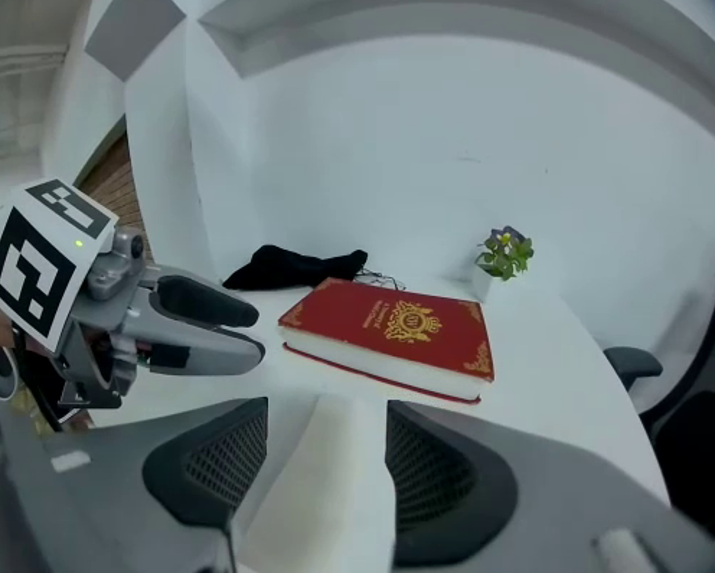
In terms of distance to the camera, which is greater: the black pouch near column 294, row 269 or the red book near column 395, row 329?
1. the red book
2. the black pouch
2.
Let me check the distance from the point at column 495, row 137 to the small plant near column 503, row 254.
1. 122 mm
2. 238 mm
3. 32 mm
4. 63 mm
2.
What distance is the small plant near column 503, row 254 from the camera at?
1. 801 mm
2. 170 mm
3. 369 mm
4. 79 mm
3.
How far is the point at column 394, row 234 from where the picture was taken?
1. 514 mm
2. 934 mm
1.
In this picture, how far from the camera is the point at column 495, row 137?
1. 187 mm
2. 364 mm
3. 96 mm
2.
